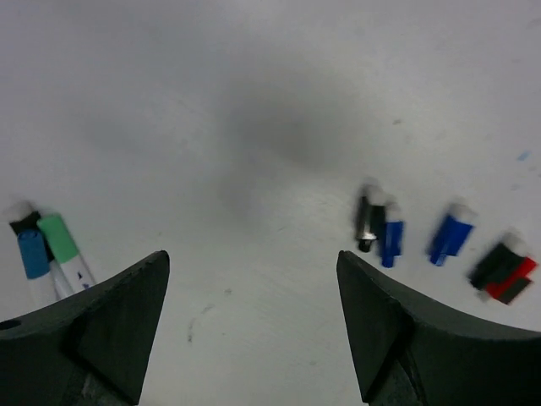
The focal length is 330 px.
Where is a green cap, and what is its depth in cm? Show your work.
Location: (51, 224)
Endpoints: (46, 216), (70, 259)
Span in pixels = sqrt((70 - 46)^2 + (259 - 216)^2) = 49 px
Physical span: about 3.1 cm
Depth = focal length * physical span / span in pixels = 330 * 3.1 / 49 = 20.9 cm
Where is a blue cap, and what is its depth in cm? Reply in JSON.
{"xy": [30, 241], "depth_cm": 19.1}
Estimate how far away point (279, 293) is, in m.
0.229
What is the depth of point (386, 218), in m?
0.199
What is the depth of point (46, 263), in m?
0.204
